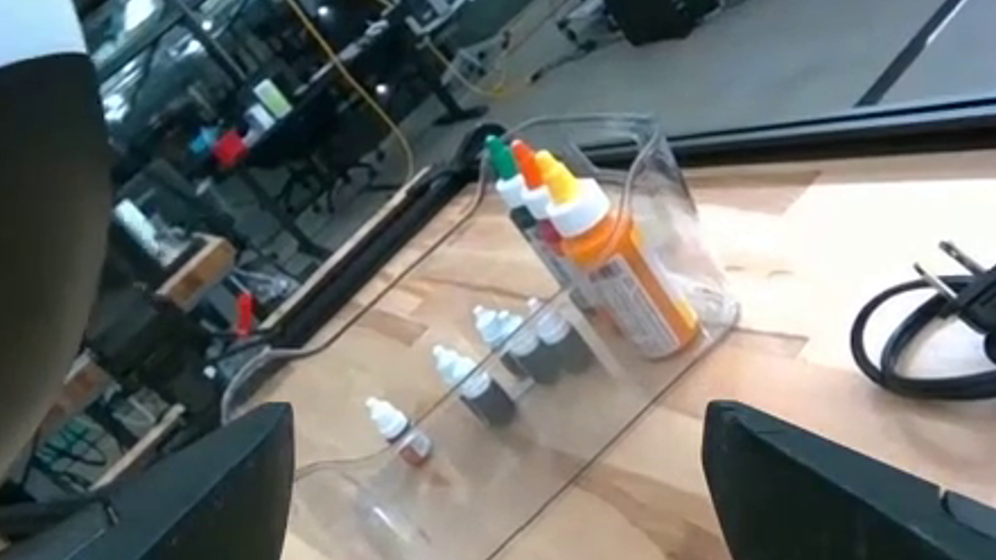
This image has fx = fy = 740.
The bottle seen at (642, 301) less wide than 1.7 inches?
yep
Before I go further, how long is the bottle seen at (642, 301)? (Unit: inches)
4.4 inches
